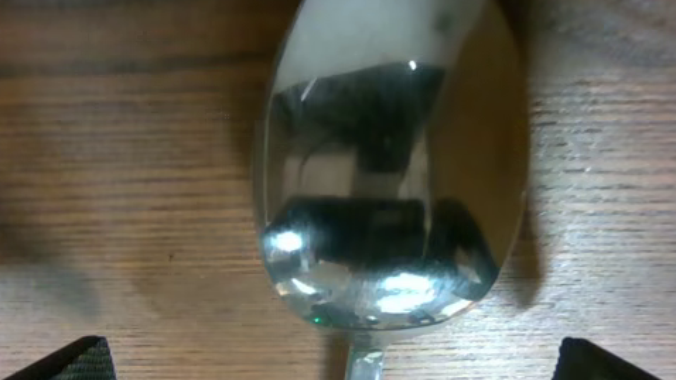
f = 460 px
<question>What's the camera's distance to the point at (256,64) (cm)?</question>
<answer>7.3 centimetres.</answer>
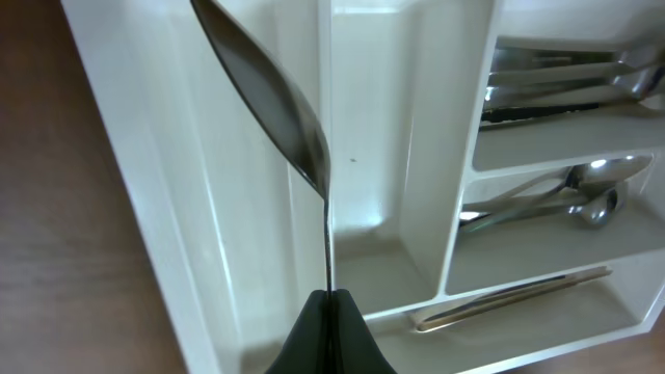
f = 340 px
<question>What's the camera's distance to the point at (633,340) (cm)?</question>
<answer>47.4 centimetres.</answer>
